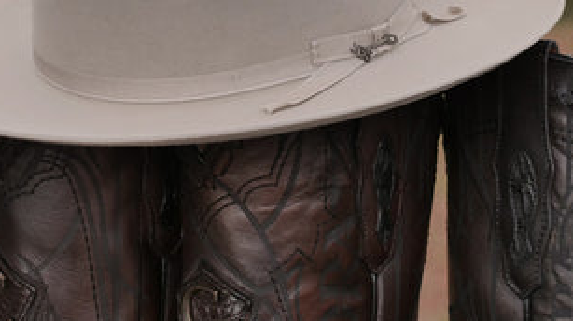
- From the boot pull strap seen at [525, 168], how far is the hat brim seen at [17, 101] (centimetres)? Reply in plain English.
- The distance from the boot pull strap seen at [525, 168] to the hat brim seen at [17, 101] is 26.3cm.
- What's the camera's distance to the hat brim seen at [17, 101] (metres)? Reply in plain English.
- From where the picture was taken, the hat brim seen at [17, 101] is about 0.851m away.
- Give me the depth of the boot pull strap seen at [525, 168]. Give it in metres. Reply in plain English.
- Along the camera's viewing axis, the boot pull strap seen at [525, 168] is 0.825m out.
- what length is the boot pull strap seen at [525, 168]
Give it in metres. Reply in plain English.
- Based on the photo, the length of the boot pull strap seen at [525, 168] is estimated at 0.124m.
